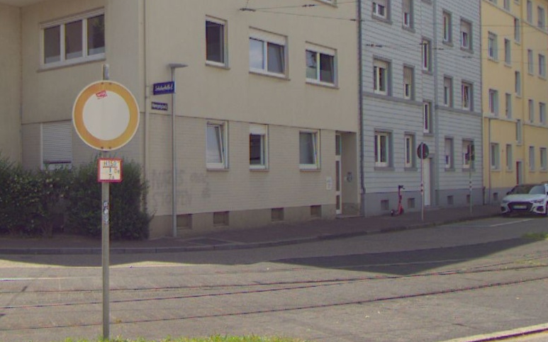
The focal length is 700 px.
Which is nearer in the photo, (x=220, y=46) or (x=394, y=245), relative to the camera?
(x=394, y=245)

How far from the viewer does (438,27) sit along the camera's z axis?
3679 centimetres

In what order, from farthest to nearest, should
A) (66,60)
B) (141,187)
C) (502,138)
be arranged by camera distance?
(502,138)
(66,60)
(141,187)

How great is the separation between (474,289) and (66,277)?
235 inches

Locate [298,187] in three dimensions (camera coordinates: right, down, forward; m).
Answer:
(0.79, 0.57, 25.42)

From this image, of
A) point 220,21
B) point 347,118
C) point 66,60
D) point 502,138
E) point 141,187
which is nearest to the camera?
point 141,187

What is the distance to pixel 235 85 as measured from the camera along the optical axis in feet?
72.8

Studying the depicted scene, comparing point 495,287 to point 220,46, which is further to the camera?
point 220,46

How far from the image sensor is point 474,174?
41.1 metres

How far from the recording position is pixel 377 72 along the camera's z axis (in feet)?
105

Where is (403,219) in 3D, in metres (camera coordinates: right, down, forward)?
(4.46, 1.67, 26.64)

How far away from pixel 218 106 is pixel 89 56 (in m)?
4.28

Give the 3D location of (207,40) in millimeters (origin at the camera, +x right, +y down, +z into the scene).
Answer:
(-2046, -3792, 21167)

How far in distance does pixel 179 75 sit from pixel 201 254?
6991 mm

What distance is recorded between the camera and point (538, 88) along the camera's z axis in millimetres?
52294

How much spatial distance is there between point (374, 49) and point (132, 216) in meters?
15.9

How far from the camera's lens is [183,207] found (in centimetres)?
2012

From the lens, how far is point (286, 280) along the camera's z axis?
10989mm

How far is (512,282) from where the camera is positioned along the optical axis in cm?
1124

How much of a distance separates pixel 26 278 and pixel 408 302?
5.55 m

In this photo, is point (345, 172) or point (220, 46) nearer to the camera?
point (220, 46)

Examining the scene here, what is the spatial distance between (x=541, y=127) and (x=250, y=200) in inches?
1409

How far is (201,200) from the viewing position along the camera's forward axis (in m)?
20.7
